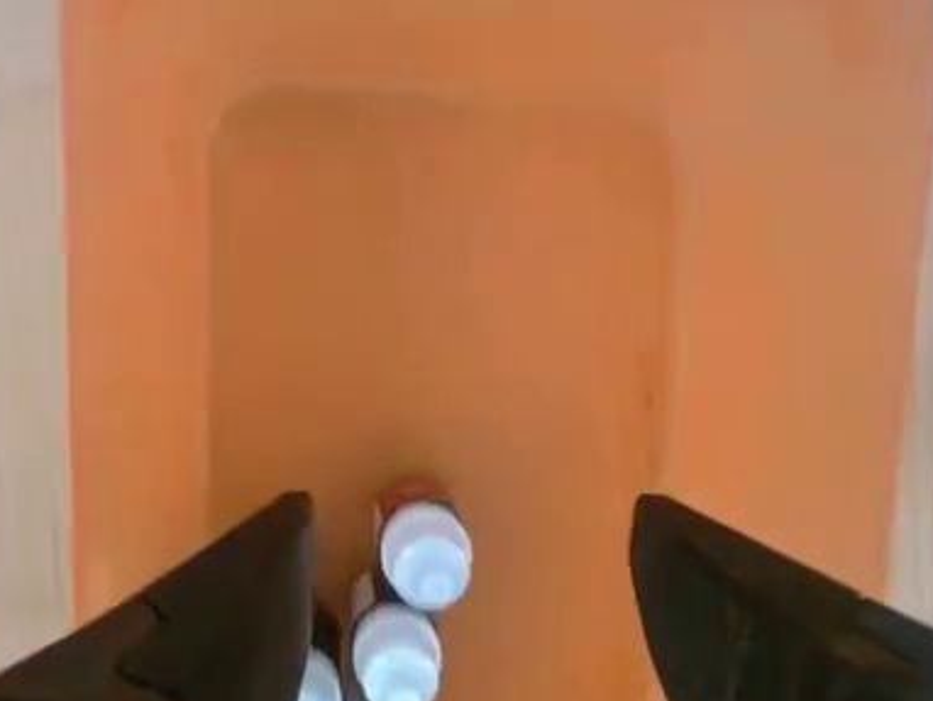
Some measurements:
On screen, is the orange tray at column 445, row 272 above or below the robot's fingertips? above
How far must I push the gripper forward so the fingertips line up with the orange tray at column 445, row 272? 0.085 m
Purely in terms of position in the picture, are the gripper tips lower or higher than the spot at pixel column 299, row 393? lower
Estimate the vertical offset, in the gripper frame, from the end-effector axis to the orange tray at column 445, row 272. up 0.024 m
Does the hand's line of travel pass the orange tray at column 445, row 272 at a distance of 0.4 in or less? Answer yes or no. no
